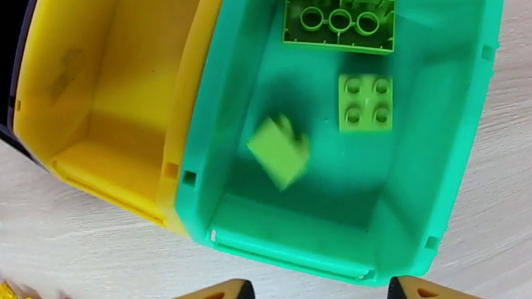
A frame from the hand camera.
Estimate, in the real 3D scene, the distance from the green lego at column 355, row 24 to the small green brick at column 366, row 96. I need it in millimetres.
Around 41 millimeters.

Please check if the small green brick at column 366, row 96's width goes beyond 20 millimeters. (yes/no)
Yes

